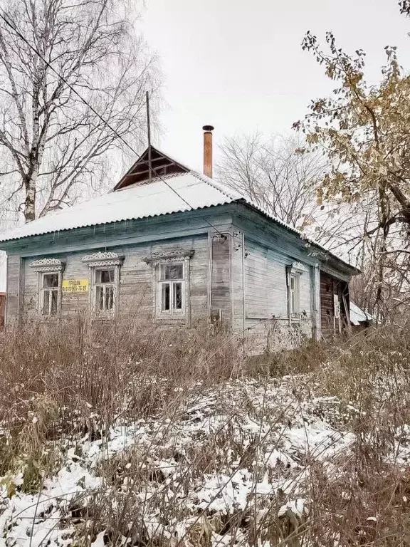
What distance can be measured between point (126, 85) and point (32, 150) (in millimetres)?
4974

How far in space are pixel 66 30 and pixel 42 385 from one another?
15.5 metres

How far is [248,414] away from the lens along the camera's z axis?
378 centimetres

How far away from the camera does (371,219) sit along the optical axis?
24.5 feet

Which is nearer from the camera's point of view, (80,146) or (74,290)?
(74,290)

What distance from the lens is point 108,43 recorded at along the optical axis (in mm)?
15078

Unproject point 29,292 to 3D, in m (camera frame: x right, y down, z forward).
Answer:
(-5.56, 0.60, 11.94)

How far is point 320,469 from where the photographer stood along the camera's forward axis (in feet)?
7.00

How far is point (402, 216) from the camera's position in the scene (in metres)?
6.70

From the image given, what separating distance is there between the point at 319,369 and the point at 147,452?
2.32m

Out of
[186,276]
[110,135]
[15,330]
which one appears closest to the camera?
[15,330]

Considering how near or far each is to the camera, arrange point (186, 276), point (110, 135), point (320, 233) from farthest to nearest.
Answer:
point (110, 135), point (186, 276), point (320, 233)

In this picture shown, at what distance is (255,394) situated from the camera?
3828 millimetres

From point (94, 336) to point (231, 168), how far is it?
2204 cm

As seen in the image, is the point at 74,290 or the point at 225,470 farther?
the point at 74,290

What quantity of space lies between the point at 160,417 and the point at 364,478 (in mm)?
1745

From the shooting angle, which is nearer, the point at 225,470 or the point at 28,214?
the point at 225,470

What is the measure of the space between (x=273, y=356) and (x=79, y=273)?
6342 mm

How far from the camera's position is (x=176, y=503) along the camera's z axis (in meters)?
1.98

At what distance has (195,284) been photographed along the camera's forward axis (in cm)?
888

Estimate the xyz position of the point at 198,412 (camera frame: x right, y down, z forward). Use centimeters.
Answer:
(-6, 146, 394)

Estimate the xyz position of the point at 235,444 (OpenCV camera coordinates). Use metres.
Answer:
(0.26, 1.42, 3.13)

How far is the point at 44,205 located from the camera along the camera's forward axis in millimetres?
17703
